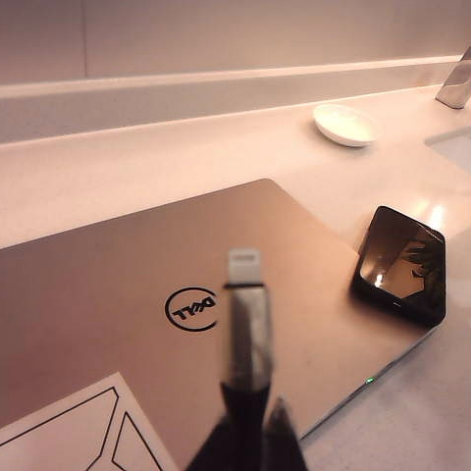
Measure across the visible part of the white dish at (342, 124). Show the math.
True size ≈ 9.5 cm
Opposite edges: (312, 117), (375, 134)
Size in pixels = √((375 - 312)² + (134 - 117)²) = 65 px
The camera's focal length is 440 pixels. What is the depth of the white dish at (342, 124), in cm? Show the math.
Depth = focal length · true size / size in pixels = 440 · 9.5 / 65 = 64.3 cm
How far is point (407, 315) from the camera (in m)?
0.360
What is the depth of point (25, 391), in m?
0.246
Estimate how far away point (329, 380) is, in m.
0.299
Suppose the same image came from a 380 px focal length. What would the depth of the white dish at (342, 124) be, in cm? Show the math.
Depth = focal length · true size / size in pixels = 380 · 9.5 / 65 = 55.5 cm
